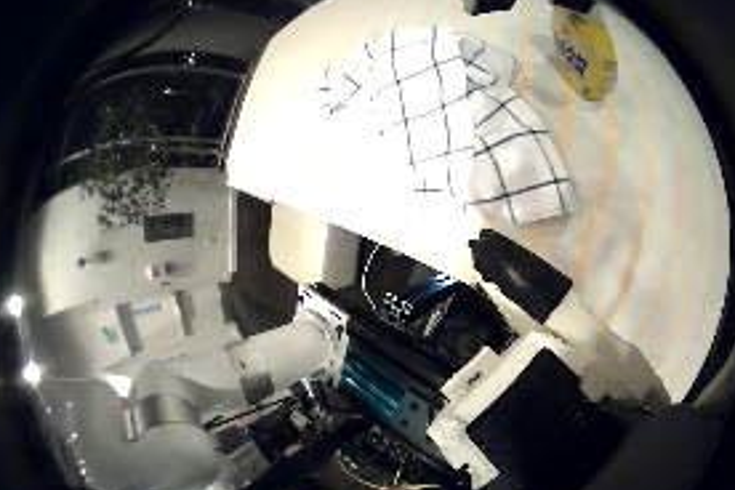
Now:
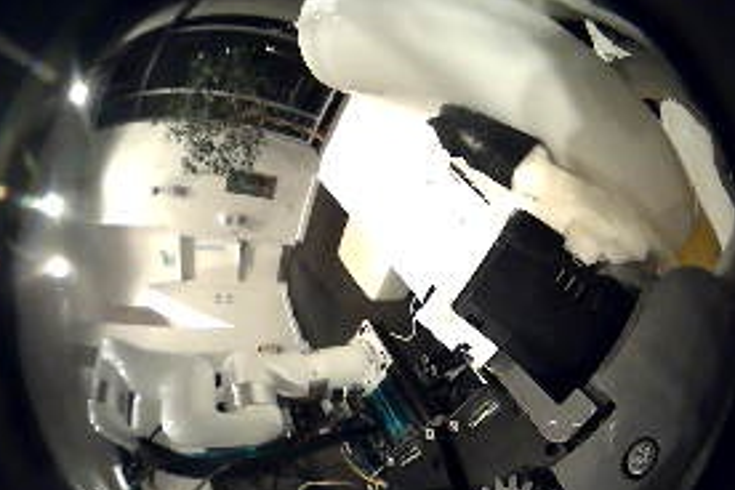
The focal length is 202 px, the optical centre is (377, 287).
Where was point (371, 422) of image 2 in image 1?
[359, 417]
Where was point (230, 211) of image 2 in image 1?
[155, 262]
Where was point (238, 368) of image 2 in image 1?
[136, 383]
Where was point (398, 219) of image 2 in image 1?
[309, 166]
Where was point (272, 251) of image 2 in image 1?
[210, 294]
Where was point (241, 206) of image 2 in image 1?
[164, 253]
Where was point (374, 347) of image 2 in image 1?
[322, 314]
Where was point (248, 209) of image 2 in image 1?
[172, 254]
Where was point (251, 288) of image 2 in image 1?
[201, 339]
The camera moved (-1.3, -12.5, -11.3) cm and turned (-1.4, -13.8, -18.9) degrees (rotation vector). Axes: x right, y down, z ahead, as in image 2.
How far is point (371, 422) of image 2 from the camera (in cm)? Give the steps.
In image 1: (359, 417)
Lens distortion: too large to triangulate
Depth ≈ 47.5 cm
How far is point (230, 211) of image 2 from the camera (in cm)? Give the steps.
In image 1: (155, 262)
Lens distortion: too large to triangulate
Depth ≈ 260.7 cm
